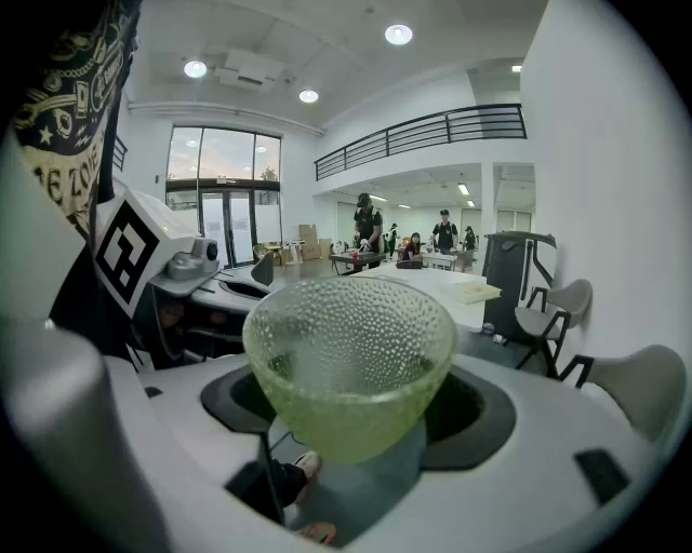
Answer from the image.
- From this vantage point, how far off is the surface at (x=420, y=198) in feet?
- About 18.9 ft
- I'd like the distance from the camera to the surface at (x=498, y=245). In feet, please.
- About 4.0 ft
- which is deeper the surface at (x=320, y=250) or the surface at (x=235, y=176)
- The surface at (x=320, y=250)
- Of the surface at (x=302, y=158) and the surface at (x=414, y=216), which is a longer way from the camera?
- The surface at (x=414, y=216)
